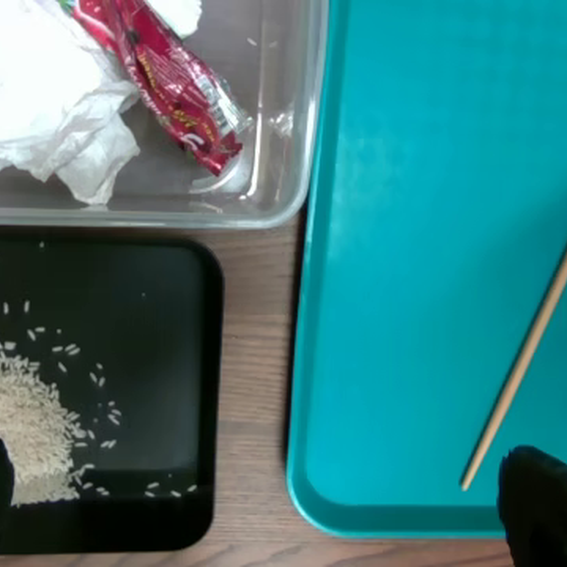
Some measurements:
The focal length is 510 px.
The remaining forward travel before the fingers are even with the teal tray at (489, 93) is 10 in.
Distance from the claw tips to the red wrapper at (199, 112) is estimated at 8 in.
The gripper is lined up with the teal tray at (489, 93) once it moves 6 in to the right and 2 in up.
